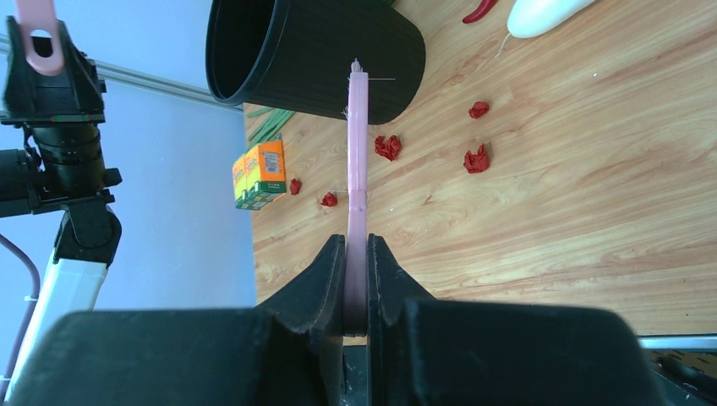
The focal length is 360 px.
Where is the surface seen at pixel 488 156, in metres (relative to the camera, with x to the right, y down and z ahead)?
(0.176, -0.059, 0.479)

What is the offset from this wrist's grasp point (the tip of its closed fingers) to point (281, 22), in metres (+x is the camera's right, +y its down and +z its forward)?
(-0.074, -0.212, 0.243)

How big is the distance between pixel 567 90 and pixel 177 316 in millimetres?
478

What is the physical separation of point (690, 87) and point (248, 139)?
0.955 m

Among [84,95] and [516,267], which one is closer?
[84,95]

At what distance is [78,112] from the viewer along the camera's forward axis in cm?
34.8

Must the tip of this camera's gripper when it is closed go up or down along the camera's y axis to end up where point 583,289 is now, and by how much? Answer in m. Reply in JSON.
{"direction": "down", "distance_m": 0.076}

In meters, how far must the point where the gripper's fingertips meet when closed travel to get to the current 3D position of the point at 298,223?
0.683

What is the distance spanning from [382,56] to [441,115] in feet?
0.403

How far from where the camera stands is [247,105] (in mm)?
1084

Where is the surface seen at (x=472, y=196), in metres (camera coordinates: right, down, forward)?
(0.159, -0.006, 0.492)

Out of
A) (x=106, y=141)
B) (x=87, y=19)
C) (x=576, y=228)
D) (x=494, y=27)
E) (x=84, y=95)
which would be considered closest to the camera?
(x=84, y=95)

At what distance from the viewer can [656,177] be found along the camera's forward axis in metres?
0.344

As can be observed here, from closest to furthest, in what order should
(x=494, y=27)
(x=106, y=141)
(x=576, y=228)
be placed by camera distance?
1. (x=576, y=228)
2. (x=494, y=27)
3. (x=106, y=141)

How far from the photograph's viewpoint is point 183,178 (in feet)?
3.210

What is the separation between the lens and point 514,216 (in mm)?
446

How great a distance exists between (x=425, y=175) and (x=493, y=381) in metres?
0.538

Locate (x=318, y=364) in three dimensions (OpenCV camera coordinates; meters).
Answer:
(-0.007, 0.031, 0.067)

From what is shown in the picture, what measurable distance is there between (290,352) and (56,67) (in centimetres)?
39.3

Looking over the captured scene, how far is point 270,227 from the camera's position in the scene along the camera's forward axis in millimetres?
916

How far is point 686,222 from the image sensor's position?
325 millimetres

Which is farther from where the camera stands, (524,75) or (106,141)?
(106,141)

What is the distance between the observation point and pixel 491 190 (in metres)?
0.471

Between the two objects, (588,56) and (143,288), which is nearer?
(588,56)

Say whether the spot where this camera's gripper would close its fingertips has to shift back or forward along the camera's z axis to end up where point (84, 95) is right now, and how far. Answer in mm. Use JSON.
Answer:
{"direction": "forward", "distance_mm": 193}

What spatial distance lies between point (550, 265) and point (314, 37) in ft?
1.245

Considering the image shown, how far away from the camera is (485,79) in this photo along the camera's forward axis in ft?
1.611
